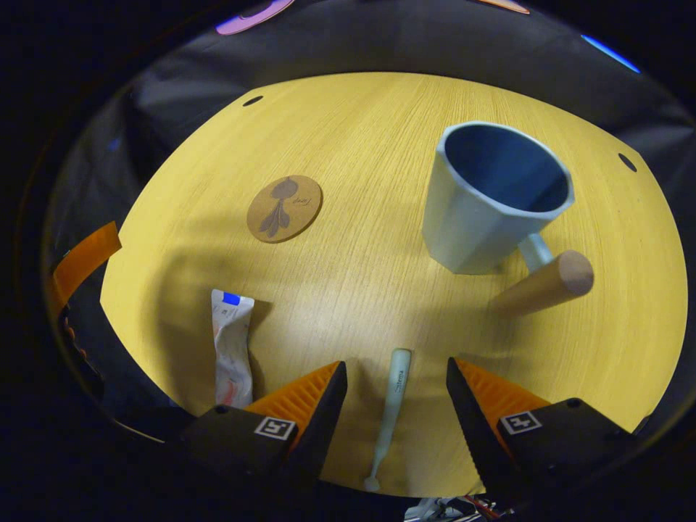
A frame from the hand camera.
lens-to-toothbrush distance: 5 inches
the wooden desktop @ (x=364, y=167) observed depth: 9 inches
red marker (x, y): Red marker not visible
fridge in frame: No
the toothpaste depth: 6 inches
